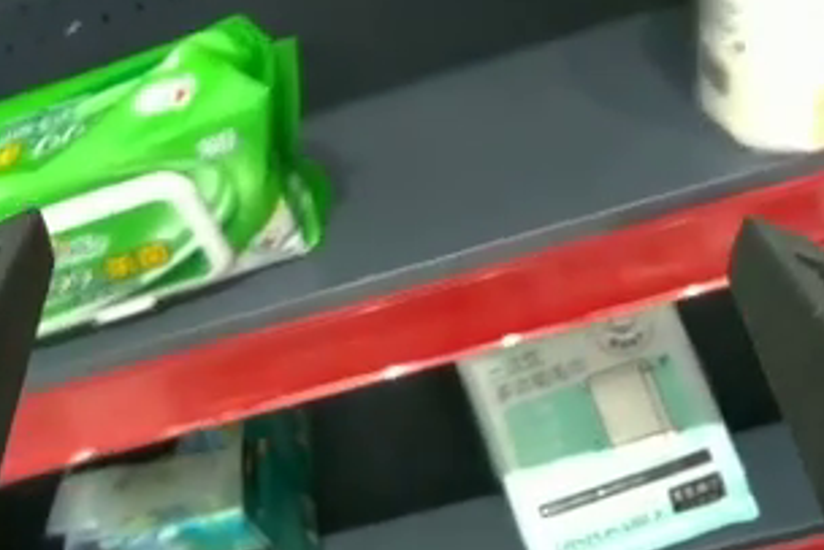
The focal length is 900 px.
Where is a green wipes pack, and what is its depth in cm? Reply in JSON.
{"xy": [147, 147], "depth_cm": 35.2}
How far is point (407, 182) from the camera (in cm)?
43.5
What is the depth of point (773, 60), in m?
0.357
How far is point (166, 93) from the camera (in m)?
0.357
